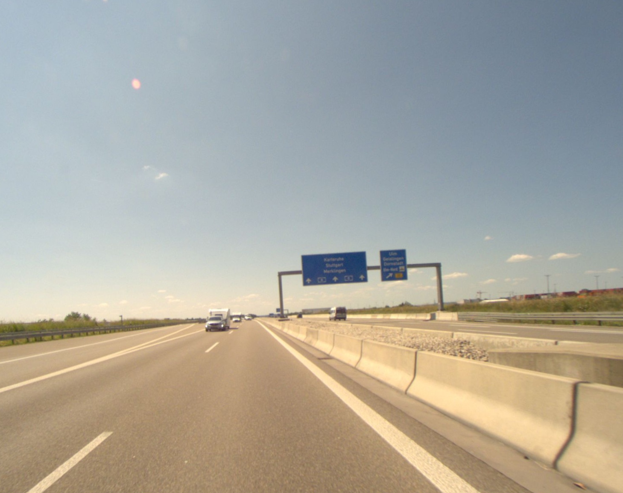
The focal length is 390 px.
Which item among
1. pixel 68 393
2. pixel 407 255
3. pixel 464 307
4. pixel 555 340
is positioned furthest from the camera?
pixel 407 255

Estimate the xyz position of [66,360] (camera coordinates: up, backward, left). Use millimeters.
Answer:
(-4583, -14336, 10257)

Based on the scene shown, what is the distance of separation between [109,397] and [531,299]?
41607mm

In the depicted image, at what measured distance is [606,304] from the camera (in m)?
31.8

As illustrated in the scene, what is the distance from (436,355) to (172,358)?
32.9ft

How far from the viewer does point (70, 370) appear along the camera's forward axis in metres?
11.5

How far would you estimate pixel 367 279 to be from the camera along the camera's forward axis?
54545 mm

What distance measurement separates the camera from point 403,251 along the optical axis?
56026 millimetres

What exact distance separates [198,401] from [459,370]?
17.7 feet

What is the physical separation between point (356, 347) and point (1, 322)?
1231 inches

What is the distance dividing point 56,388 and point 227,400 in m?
4.75

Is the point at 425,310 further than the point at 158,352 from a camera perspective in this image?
Yes

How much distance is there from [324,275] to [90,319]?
3171 centimetres

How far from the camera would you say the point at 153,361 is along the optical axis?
43.7 feet

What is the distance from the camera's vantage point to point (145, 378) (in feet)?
31.9

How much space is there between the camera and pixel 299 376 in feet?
32.3

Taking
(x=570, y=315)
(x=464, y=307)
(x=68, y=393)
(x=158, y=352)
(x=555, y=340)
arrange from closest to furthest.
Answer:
(x=68, y=393), (x=158, y=352), (x=555, y=340), (x=570, y=315), (x=464, y=307)

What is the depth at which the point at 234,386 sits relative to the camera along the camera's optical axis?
332 inches

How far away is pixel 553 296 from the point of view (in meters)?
39.3

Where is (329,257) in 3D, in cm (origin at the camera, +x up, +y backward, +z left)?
(-163, -5431, -206)

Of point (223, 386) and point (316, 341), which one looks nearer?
point (223, 386)

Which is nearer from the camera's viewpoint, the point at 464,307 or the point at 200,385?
the point at 200,385

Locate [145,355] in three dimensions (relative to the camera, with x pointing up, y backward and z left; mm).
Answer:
(-4651, -15576, 7297)
